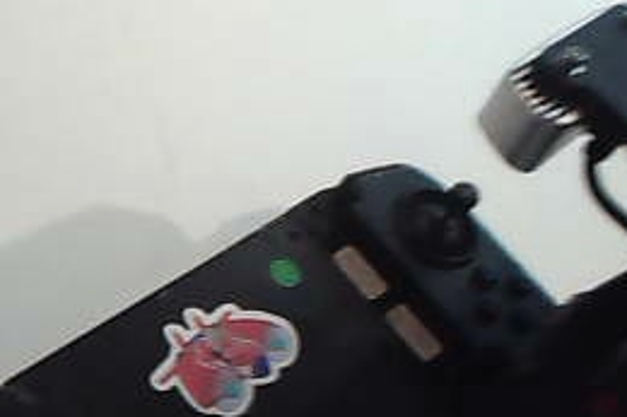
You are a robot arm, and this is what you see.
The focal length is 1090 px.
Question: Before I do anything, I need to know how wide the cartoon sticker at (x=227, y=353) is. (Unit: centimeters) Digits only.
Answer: 3.6

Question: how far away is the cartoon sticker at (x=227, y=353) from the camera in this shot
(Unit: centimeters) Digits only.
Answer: 33.1

